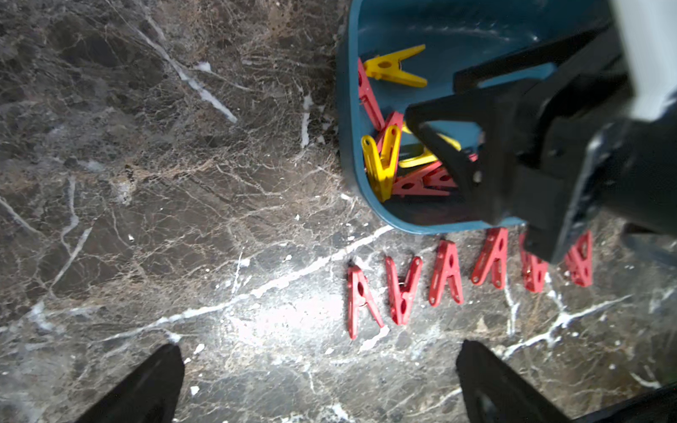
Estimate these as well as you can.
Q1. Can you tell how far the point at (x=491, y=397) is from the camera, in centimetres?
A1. That's 8.6 centimetres.

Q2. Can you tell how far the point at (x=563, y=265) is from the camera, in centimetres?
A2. That's 32.3 centimetres.

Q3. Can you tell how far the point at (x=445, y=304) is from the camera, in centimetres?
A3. That's 28.2 centimetres.

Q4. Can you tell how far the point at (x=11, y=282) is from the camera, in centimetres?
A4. That's 17.3 centimetres.

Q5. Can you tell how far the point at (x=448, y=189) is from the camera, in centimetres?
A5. That's 25.3 centimetres.

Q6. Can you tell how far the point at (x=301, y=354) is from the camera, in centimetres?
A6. That's 24.3 centimetres.

